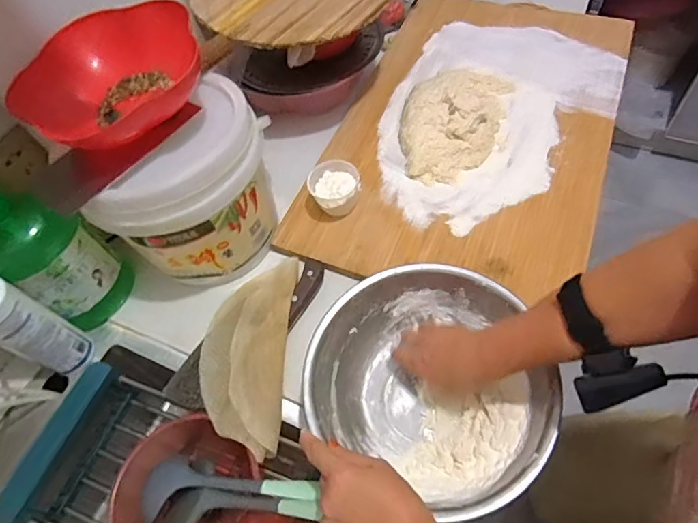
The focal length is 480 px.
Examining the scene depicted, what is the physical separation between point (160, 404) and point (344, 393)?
310 mm

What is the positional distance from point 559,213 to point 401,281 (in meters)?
0.27

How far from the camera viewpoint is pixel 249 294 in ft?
2.24

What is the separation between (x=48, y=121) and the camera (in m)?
0.54

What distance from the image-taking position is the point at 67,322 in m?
0.66

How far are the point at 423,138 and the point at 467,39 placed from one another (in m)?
0.32

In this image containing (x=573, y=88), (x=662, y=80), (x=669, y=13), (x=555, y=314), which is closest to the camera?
(x=555, y=314)

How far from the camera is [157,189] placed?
530 mm

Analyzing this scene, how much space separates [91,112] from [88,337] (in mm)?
308

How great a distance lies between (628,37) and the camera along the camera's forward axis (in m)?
0.87

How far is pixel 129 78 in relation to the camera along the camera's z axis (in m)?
0.60

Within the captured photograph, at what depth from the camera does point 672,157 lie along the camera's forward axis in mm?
1746

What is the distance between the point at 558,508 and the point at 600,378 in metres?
0.72

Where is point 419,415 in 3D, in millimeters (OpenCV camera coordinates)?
(86, 182, 584)

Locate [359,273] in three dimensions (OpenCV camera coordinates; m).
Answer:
(0.016, 0.016, 0.673)

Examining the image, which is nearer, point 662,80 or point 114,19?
point 114,19

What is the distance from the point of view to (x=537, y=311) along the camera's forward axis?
44.2cm

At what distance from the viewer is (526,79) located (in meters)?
0.83

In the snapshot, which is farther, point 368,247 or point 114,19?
point 368,247

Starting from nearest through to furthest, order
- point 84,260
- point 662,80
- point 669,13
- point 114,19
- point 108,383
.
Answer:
point 114,19
point 84,260
point 108,383
point 669,13
point 662,80

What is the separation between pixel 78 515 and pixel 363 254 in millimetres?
494

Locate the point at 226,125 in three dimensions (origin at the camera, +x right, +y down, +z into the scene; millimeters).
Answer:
(-147, -165, 575)

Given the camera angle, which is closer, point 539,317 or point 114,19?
point 539,317
